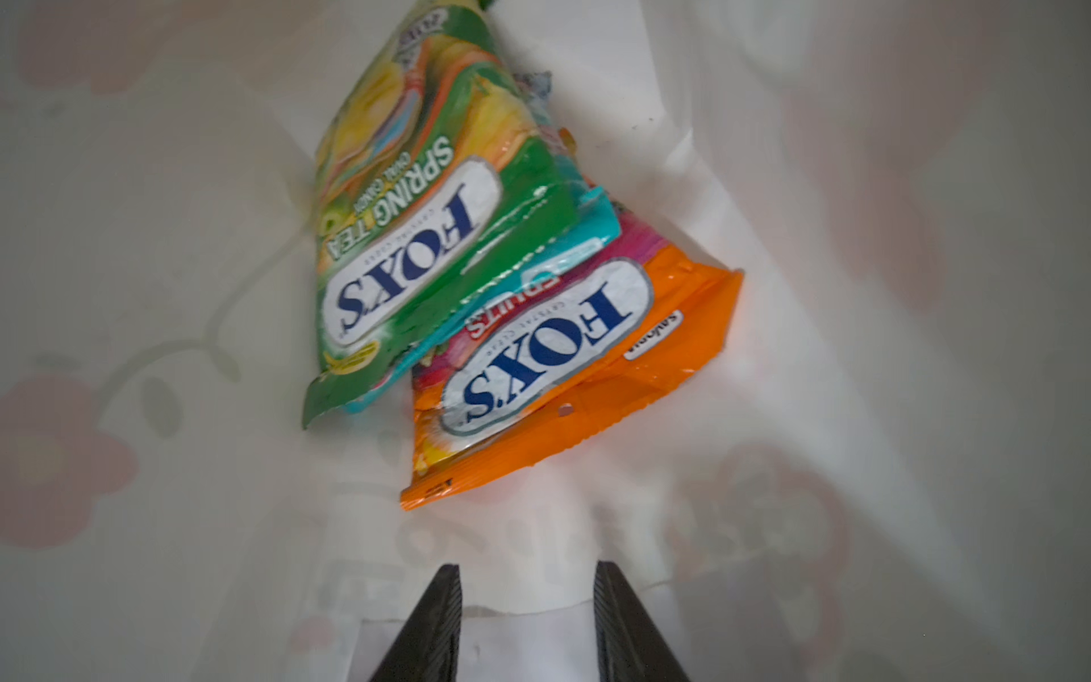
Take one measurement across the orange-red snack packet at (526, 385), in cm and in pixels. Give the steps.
True size ≈ 13.6 cm
Edge pixels: (414, 469), (695, 262)
Size in pixels = √((695 − 414)² + (469 − 262)²) = 349 px
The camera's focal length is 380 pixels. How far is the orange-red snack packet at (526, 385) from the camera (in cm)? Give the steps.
Distance = focal length × true size ÷ size in pixels = 380 × 13.6 ÷ 349 = 14.8 cm
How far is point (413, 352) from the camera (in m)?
0.153
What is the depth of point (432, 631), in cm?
7.0
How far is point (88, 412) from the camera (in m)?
0.112
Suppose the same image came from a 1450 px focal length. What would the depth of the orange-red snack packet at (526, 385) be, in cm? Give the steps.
Distance = focal length × true size ÷ size in pixels = 1450 × 13.6 ÷ 349 = 56.5 cm
